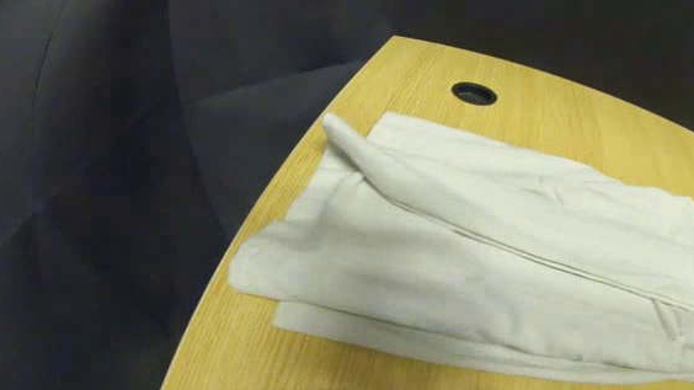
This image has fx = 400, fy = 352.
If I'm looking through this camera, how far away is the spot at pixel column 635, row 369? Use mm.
About 197 millimetres.
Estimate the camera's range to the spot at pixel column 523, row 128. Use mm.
402 millimetres, roughly.
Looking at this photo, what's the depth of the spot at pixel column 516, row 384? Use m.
Looks like 0.201 metres.
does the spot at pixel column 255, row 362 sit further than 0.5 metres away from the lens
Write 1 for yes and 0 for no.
0
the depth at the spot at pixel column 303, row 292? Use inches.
Looks like 9.7 inches.
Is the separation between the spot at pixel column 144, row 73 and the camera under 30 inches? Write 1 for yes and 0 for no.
1
